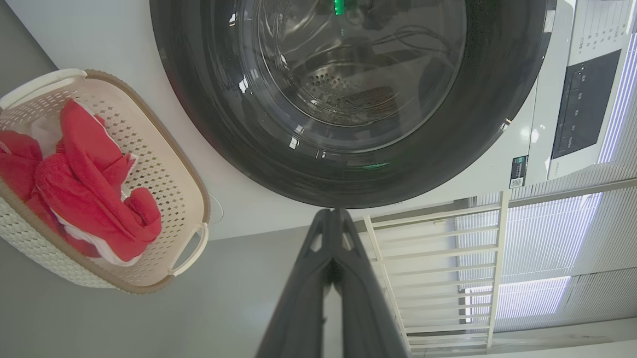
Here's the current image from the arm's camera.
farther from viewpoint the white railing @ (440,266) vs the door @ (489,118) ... the white railing
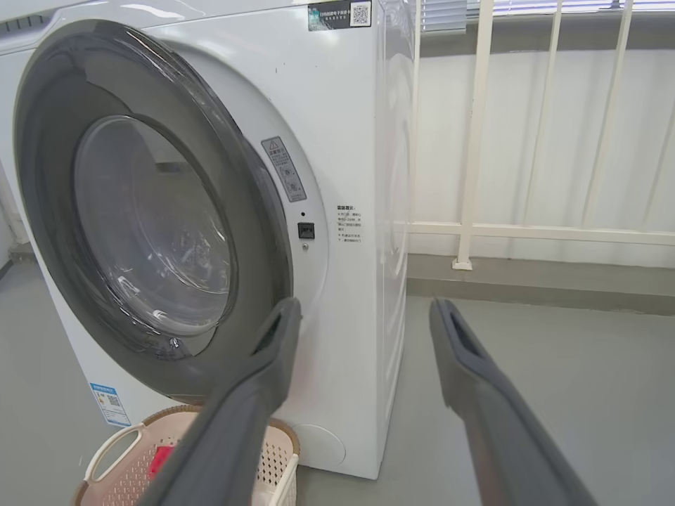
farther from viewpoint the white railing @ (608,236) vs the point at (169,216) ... the white railing @ (608,236)
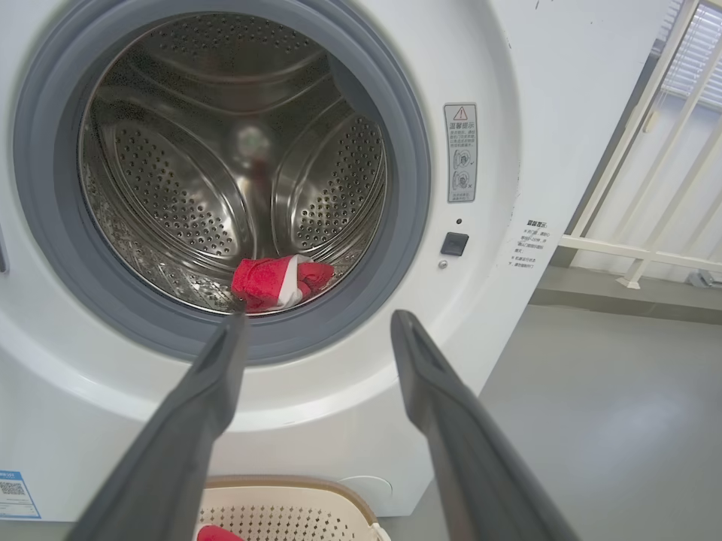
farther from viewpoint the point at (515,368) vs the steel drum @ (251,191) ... the point at (515,368)
